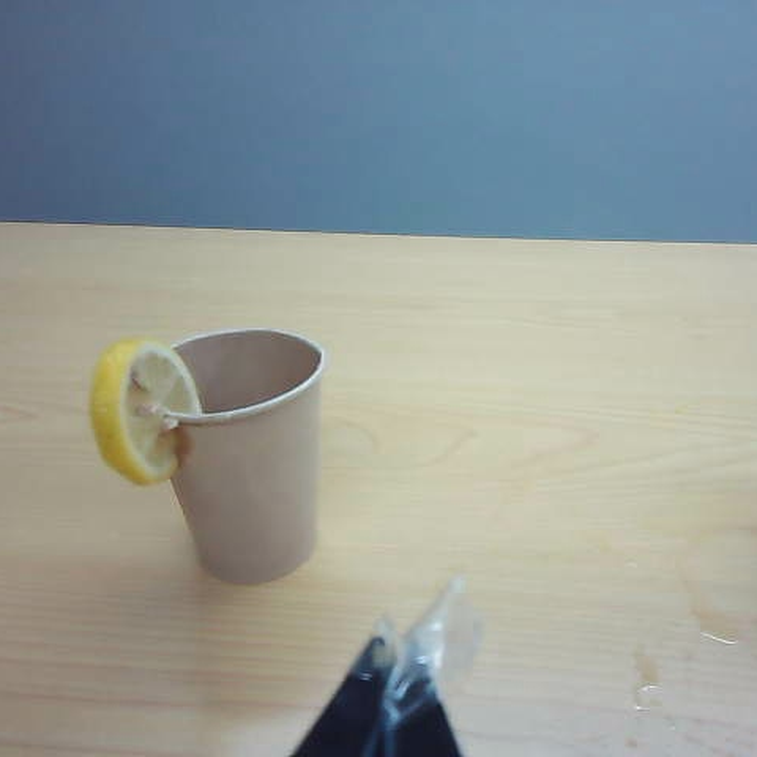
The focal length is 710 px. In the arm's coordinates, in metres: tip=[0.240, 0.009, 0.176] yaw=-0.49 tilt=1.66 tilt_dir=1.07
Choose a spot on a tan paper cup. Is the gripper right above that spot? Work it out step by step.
Tan paper cup: at (254, 464)
Spot straight below the gripper: below the image
Offset right in the image ≈ -0.075 m
Offset up in the image ≈ 0.170 m
Image right, in the arm's axes = (cos(yaw), sin(yaw)) = (cos(-0.49), sin(-0.49)) = (0.882, -0.471)
Image up, in the arm's axes = (-sin(yaw), cos(yaw)) = (0.471, 0.882)
Move = offset right × image right + offset up × image up = -0.075 × (0.882, -0.471) + 0.170 × (0.471, 0.882) = (0.014, 0.185) m
Target = tip + move = (0.240, 0.009) + (0.014, 0.185) = (0.254, 0.194) m
Length of the move = √(0.014² + 0.185²) = 0.186 m
Lined up (within 0.02 m)? 0.186 ≥ 0.02, so no
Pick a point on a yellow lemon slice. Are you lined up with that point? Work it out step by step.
Yellow lemon slice: at (141, 410)
Spot straight below the gripper: below the image
Offset right in the image ≈ -0.104 m
Offset up in the image ≈ 0.153 m
Image right, in the arm's axes = (cos(yaw), sin(yaw)) = (cos(-0.49), sin(-0.49)) = (0.882, -0.471)
Image up, in the arm's axes = (-sin(yaw), cos(yaw)) = (0.471, 0.882)
Move = offset right × image right + offset up × image up = -0.104 × (0.882, -0.471) + 0.153 × (0.471, 0.882) = (-0.020, 0.184) m
Target = tip + move = (0.240, 0.009) + (-0.020, 0.184) = (0.220, 0.193) m
Length of the move = √((-0.020)² + 0.184²) = 0.185 m
Lined up (within 0.02 m)? 0.185 ≥ 0.02, so no
